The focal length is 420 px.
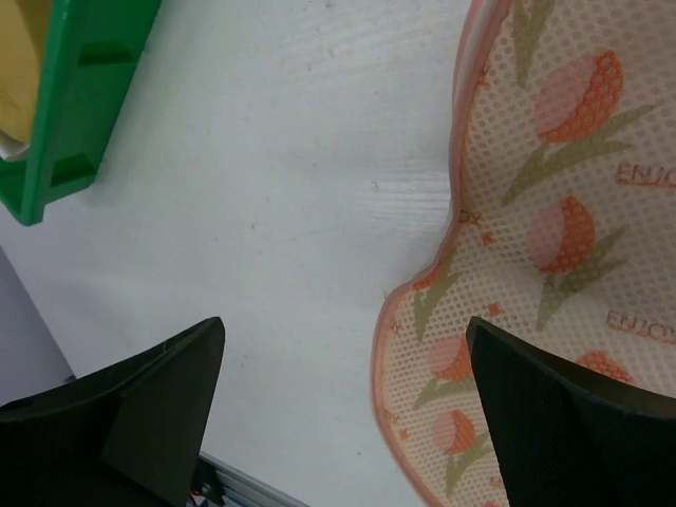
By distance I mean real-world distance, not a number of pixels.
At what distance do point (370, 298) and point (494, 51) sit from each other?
0.148 m

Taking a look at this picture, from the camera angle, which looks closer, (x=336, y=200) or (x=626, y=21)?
(x=626, y=21)

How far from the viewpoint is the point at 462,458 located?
0.710ft

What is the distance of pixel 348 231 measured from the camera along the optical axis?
0.765 ft

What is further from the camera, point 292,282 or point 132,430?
point 292,282

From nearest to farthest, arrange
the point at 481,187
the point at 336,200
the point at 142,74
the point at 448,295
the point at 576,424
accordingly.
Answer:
the point at 576,424 → the point at 481,187 → the point at 448,295 → the point at 336,200 → the point at 142,74

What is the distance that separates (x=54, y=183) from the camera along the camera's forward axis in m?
0.305

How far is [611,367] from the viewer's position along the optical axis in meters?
0.154

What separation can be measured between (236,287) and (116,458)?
24.3 centimetres

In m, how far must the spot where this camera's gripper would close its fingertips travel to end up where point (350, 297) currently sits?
0.107

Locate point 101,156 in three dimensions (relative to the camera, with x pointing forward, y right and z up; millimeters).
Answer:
(333, -198, 84)

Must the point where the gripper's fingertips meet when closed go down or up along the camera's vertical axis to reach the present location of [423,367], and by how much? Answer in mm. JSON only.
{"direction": "down", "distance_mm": 35}

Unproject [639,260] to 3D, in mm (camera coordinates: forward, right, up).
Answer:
(136, 97, 0)

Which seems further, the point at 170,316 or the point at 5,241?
the point at 5,241

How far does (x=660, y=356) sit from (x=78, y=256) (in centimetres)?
51.7

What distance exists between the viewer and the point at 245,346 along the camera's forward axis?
349 millimetres

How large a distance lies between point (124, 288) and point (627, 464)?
46.1 cm

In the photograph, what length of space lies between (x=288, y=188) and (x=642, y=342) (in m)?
0.184

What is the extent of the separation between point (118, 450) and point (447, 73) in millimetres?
167

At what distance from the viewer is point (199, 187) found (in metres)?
0.288

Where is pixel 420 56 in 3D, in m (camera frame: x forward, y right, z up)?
(0.171, 0.031, 0.085)

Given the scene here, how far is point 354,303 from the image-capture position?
0.256 m

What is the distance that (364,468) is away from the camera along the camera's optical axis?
33.7cm

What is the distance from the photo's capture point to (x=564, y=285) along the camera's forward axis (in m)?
0.154

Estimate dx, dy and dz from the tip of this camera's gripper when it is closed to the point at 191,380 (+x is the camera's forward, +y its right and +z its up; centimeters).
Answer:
(-3.3, -4.2, -1.6)

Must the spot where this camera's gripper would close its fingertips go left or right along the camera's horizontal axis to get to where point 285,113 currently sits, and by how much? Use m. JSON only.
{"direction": "left", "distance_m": 0.031}

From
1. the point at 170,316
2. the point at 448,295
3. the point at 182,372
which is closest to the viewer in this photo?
the point at 182,372
